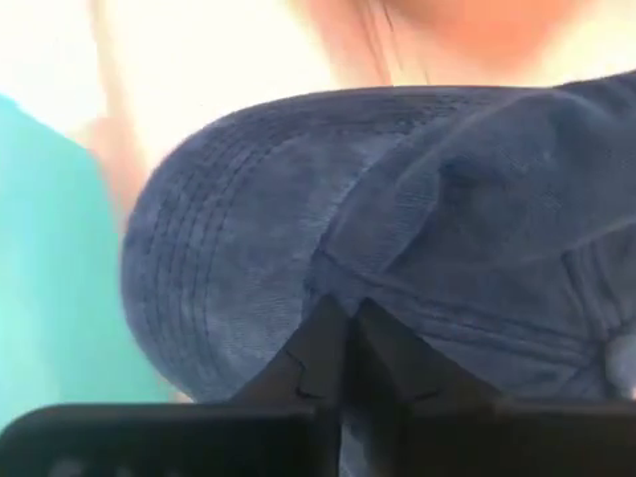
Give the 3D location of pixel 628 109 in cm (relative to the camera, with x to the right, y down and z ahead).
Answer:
(7.4, -3.1, 10.3)

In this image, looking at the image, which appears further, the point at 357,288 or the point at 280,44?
the point at 280,44

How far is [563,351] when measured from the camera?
4.70 inches

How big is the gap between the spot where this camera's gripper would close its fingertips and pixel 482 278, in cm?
3.6

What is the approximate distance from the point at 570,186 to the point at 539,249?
0.02 meters

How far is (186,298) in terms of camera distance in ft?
0.41

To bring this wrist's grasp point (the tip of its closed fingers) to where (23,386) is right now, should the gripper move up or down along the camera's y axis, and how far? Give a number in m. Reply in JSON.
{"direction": "down", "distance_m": 0.054}

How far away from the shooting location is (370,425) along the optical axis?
81 mm

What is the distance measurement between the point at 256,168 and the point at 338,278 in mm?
41

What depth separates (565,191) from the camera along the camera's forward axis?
106 mm

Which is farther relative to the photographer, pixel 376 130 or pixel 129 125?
pixel 129 125

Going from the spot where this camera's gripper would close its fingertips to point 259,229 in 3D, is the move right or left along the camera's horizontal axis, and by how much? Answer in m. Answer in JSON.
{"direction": "left", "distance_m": 0.024}

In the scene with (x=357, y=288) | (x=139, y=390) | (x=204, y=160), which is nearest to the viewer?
(x=357, y=288)

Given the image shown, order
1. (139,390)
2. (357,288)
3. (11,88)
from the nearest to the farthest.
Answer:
(357,288), (139,390), (11,88)

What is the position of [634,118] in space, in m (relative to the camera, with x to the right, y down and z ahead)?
(0.075, -0.028, 0.103)

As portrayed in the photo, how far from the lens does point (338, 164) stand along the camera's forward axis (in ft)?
0.38

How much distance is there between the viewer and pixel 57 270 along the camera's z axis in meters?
0.21

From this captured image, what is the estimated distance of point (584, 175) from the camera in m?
0.10

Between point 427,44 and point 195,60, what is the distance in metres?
0.11

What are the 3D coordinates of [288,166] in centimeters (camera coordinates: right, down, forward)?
(-0.8, -2.0, 12.1)

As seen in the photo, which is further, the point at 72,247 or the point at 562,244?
the point at 72,247

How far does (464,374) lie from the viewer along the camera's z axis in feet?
0.22

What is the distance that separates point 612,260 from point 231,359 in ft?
0.35

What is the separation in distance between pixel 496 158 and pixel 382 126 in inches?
1.26

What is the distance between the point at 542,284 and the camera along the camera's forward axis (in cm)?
11.4

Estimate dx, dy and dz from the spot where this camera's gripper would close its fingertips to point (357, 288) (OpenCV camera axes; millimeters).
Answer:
(2, -7, -2)
